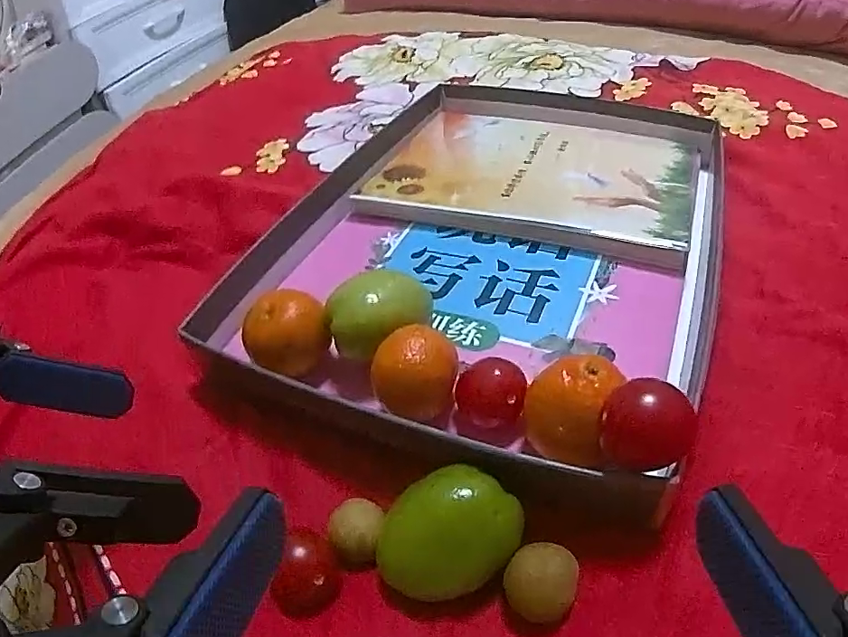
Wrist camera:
Which is closer to where the photo was taken from, the red tomato at (648, 421) or the green apple at (377, 302)?
Answer: the red tomato
Estimate the red tomato at (648, 421)'s real width, not how big it looks in the image. [inches]
Answer: 1.2 inches
